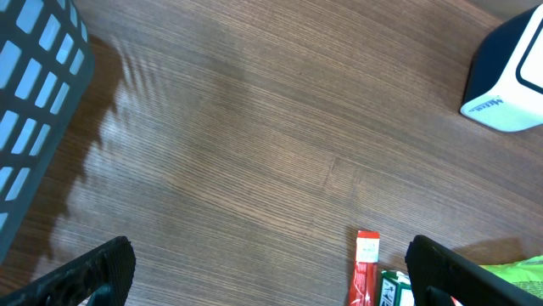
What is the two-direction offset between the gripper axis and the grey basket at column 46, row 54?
15.7cm to the left, 5.0cm up
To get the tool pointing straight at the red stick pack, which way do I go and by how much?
10.2cm to the right, 17.8cm down
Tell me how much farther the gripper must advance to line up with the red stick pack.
About 14.0cm
